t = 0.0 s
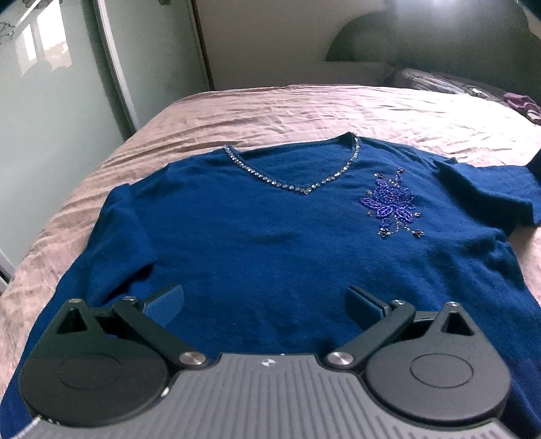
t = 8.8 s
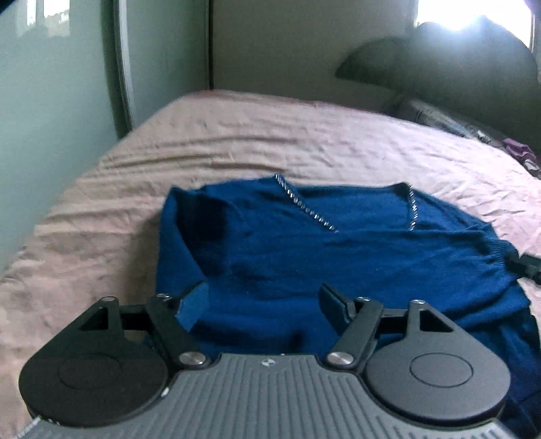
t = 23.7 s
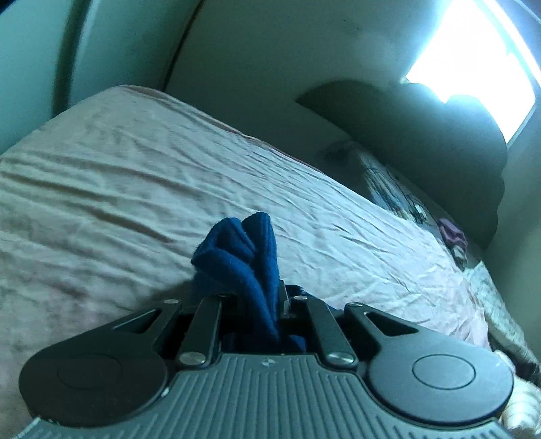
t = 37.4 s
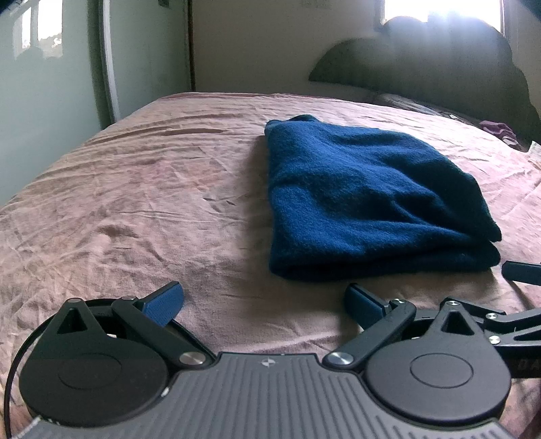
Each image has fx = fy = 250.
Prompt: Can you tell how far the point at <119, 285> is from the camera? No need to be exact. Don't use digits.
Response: one hundred forty-five millimetres

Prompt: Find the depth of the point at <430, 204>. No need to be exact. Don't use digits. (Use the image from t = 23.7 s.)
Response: one thousand three hundred forty-seven millimetres

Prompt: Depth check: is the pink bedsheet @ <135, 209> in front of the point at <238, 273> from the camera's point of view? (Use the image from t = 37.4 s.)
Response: no

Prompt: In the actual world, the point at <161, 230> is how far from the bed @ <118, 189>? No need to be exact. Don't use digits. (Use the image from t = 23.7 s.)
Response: eighty-seven millimetres

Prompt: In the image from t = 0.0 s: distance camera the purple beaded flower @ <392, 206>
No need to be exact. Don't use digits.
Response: two hundred forty-six millimetres

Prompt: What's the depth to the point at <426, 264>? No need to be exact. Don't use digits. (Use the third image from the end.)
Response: two hundred twenty-one millimetres

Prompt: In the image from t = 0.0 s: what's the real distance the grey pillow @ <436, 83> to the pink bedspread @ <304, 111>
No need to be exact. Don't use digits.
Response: nine hundred sixty-six millimetres

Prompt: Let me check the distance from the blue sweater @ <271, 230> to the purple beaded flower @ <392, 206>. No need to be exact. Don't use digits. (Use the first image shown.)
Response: one hundred thirty-three millimetres

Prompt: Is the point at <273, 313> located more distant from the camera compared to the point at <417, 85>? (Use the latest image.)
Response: no

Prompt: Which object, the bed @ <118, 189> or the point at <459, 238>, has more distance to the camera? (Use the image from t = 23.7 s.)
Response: the point at <459, 238>

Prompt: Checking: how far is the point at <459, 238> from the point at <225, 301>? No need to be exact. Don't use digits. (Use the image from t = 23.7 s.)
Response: one thousand four hundred two millimetres

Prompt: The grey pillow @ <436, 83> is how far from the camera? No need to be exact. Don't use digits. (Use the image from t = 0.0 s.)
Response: eight hundred ninety-five millimetres

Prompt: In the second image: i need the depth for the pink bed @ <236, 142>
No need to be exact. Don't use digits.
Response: four hundred five millimetres

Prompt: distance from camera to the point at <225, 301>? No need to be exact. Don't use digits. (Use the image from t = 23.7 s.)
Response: ninety-nine millimetres

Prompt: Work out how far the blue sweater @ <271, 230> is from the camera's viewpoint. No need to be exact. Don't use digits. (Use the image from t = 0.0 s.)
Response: two hundred thirty-nine millimetres

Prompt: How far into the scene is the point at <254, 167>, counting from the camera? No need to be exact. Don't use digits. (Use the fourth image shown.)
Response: two hundred seventy-six millimetres

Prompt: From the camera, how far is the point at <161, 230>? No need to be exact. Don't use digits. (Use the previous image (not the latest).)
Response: two hundred ninety-two millimetres

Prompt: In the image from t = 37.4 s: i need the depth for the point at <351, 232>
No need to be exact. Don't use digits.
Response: one hundred sixty-three millimetres

